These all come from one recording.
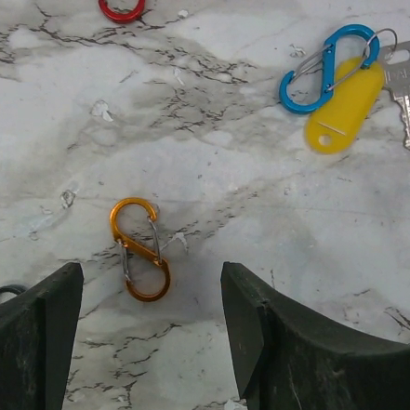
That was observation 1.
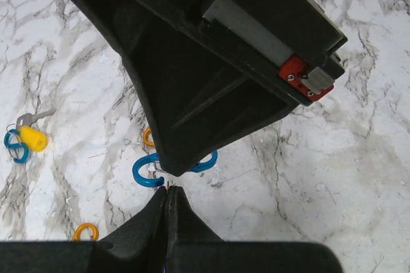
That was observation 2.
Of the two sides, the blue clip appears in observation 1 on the right.
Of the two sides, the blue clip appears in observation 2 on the left.
